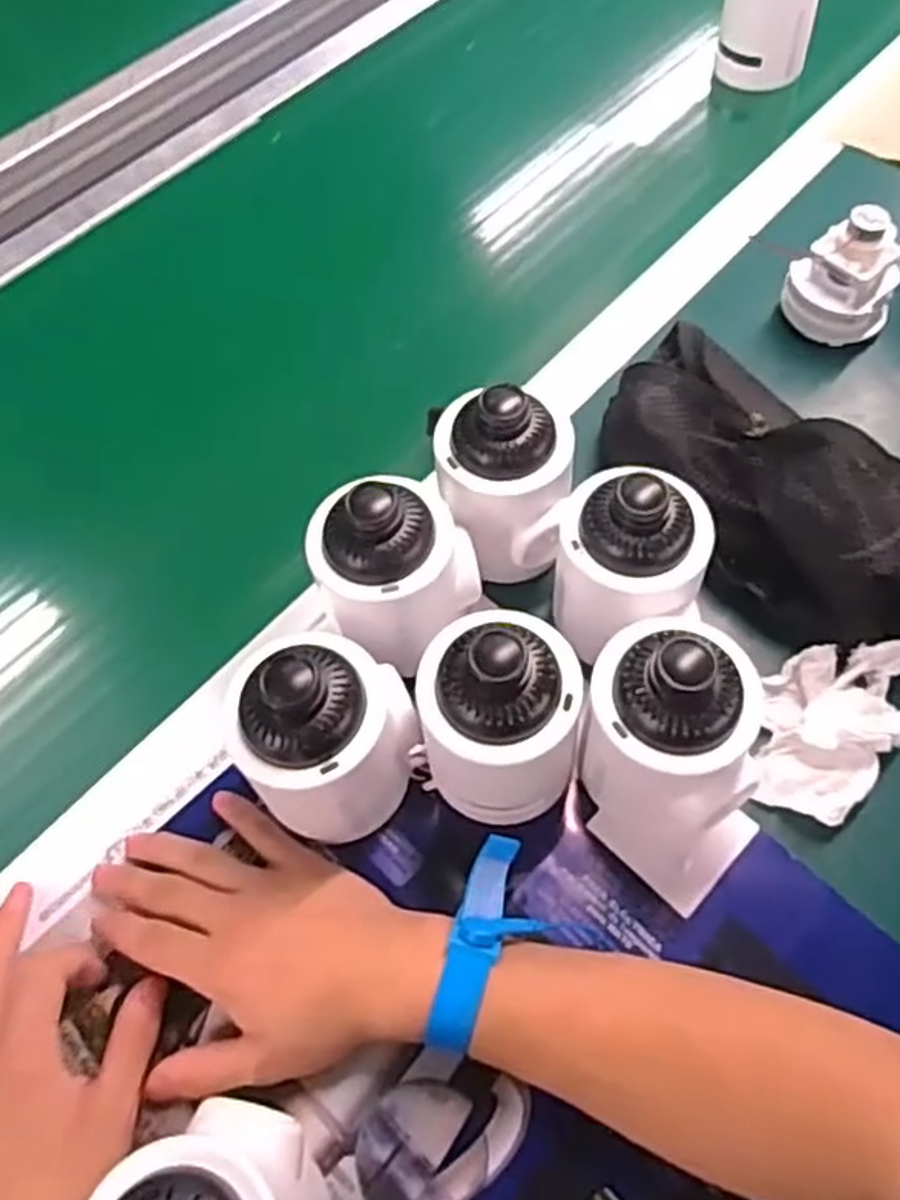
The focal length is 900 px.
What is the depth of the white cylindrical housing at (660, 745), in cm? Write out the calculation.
Endpoints: (663, 620), (663, 844)
True size ≈ 10.8 cm
Size in the image = 844 − 620 = 224 px
Depth = focal length × true size ÷ size in the image = 900 × 10.8 ÷ 224 = 43.4 cm
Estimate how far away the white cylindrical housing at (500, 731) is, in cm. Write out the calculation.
Endpoints: (499, 608), (499, 828)
True size ≈ 10.7 cm
Size in the image = 828 − 608 = 220 px
Depth = focal length × true size ÷ size in the image = 900 × 10.7 ÷ 220 = 43.8 cm
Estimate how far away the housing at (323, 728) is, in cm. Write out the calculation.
Endpoints: (323, 633), (323, 846)
True size ≈ 10.3 cm
Size in the image = 846 − 633 = 213 px
Depth = focal length × true size ÷ size in the image = 900 × 10.3 ÷ 213 = 43.5 cm
